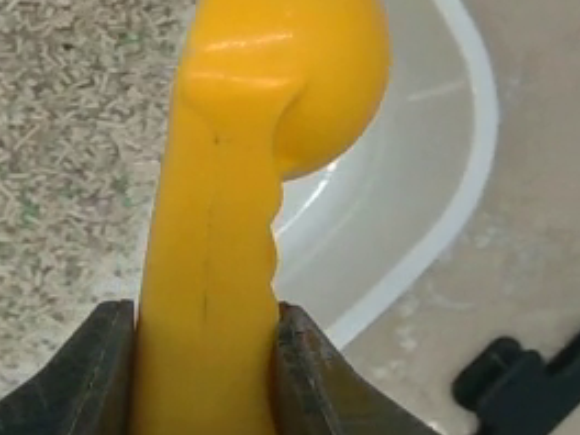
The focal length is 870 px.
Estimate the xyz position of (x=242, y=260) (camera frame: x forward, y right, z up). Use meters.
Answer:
(0.138, -0.008, -0.007)

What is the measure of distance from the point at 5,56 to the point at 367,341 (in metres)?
0.18

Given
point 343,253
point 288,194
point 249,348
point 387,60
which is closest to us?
point 249,348

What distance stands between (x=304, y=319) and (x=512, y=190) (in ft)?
0.84

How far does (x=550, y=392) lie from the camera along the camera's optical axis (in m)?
0.36

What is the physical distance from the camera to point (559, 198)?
1.241 ft

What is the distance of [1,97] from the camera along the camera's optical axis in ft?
1.06

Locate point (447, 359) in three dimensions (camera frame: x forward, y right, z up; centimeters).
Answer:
(36.8, 6.5, -5.9)

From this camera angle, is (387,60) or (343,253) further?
(343,253)

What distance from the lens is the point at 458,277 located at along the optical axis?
1.212 feet

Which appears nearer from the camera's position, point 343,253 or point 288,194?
point 343,253

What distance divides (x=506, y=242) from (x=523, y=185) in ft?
0.08

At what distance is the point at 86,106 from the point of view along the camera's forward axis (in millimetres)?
332

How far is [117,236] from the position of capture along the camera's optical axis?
0.34m

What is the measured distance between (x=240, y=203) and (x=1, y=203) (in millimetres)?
205

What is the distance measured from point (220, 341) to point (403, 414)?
0.04m

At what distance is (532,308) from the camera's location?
14.75 inches

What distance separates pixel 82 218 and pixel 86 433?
0.26 m

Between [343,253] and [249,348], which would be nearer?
[249,348]

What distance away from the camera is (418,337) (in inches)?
14.40

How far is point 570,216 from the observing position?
1.243 ft

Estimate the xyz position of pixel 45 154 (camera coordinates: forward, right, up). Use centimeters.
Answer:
(32.8, -9.5, 2.4)

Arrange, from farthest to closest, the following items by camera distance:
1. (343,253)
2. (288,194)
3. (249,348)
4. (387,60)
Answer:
(288,194)
(343,253)
(387,60)
(249,348)
